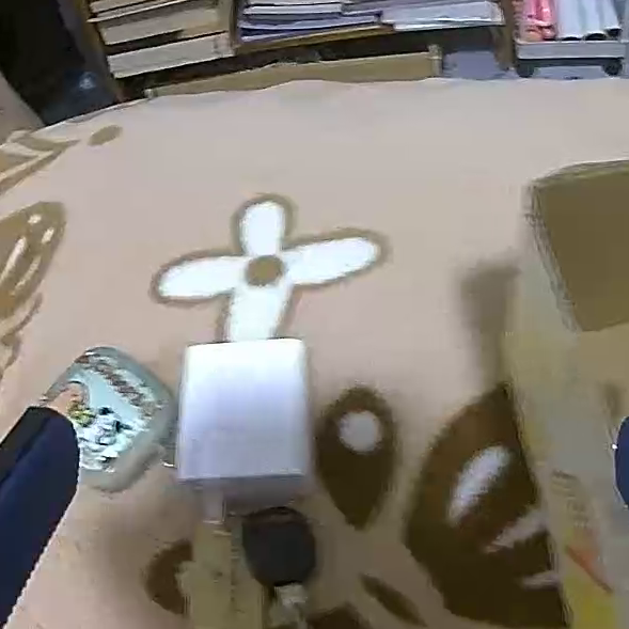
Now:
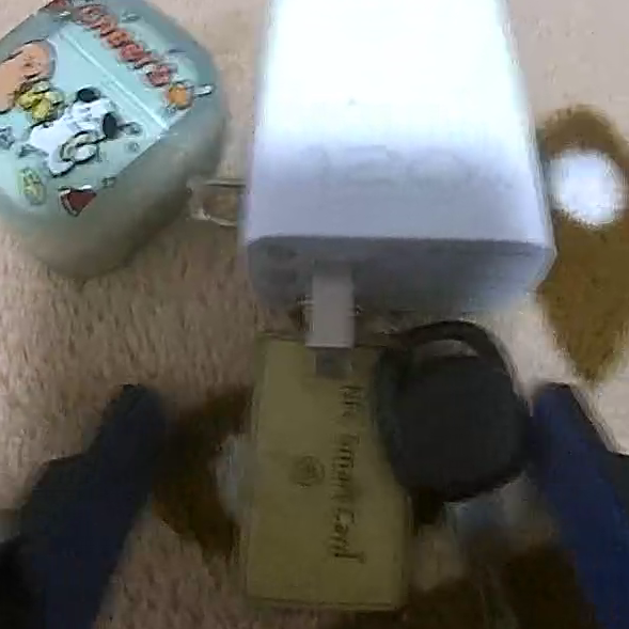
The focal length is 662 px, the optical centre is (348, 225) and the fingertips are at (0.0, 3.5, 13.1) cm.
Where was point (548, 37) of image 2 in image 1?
[347, 341]
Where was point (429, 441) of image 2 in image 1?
[266, 561]
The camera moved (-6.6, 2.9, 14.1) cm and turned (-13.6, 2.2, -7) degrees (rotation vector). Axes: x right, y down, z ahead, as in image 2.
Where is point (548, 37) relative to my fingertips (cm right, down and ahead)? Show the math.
In image 1: (347, 341)
Lens distortion: significant, but it mostly cancels in the depth
Corrected for the turn = (347, 341) rotated by (13.6, -2.2, 7) degrees = (317, 181)
Shift in x = 317 - 548 = -231 px
Pixels from centre = 317 - 348 = -31 px
Depth = (focal length · move right - pixels from centre · move ahead) / shift = (662 · (-6.6) - (-31) · 14.1) / (-231) = (-4369.2 - (-437.1)) / (-231) = -3932.1 / (-231) = 17.0 cm
Right of the camera ≈ 5.5 cm
Down from the camera ≈ -5.1 cm
Offset = (right, down, depth) - fingertips = (5.5, -5.1, 17.0) - (0.0, 3.5, 13.1) = (5.5, -8.6, 3.9) cm
Is that point where the fingertips would close? no
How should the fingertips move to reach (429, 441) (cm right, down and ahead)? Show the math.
In image 1: (266, 561)
Lens distortion: too large to triangulate
Depth ≈ 10.8 cm
Right of the camera ≈ 1.4 cm
Down from the camera ≈ 3.7 cm
Offset = (right, down, depth) - fingertips = (1.4, 3.7, 10.8) - (0.0, 3.5, 13.1) = (1.4, 0.2, -2.3) cm
Is that point where the fingertips would close? yes
